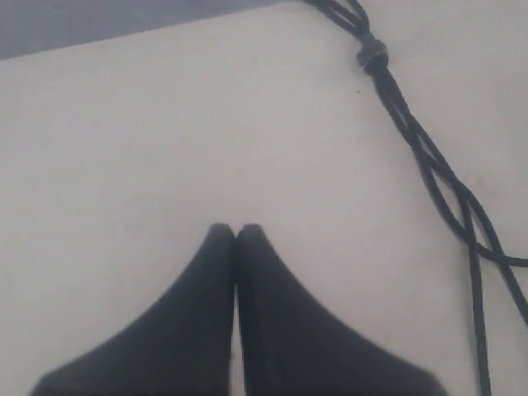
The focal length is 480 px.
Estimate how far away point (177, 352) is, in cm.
6.2
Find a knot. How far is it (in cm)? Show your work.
Location: (372, 51)
Endpoints: (356, 55), (384, 46)
Size in the image = sqrt((384 - 356)^2 + (55 - 46)^2) = 29 px
Actual size ≈ 3.0 cm
Depth = focal length * actual size / size in the image = 480 * 3.0 / 29 = 49.7 cm
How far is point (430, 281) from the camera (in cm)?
37.4
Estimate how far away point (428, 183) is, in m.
0.422
